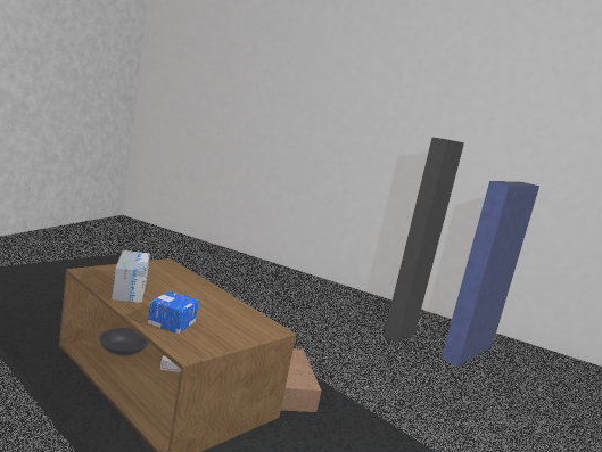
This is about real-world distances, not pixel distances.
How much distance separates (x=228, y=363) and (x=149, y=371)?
1.096 ft

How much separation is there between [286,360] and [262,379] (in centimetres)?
7.1

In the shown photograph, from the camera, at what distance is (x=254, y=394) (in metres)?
1.065

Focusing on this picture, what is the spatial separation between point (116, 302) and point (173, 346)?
21.6cm

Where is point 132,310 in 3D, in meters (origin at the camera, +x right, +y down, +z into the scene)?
(-0.355, 0.178, 1.069)

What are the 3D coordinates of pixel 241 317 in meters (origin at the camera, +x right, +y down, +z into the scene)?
(-0.133, 0.204, 1.145)

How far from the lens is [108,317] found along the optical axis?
4.352ft

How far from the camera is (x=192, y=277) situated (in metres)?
1.322

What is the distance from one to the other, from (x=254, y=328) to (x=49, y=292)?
794 millimetres

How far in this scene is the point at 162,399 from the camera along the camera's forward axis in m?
1.120

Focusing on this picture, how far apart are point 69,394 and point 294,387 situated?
0.488 metres

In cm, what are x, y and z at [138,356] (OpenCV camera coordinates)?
(-40.6, 32.7, 126.6)

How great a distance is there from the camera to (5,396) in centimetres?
209.9

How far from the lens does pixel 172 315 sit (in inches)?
39.54

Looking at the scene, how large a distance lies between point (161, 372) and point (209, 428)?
27.7 cm

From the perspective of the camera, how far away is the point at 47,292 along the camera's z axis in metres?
1.530

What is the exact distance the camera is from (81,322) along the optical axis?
127.3 centimetres

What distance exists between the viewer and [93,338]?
1.307 m
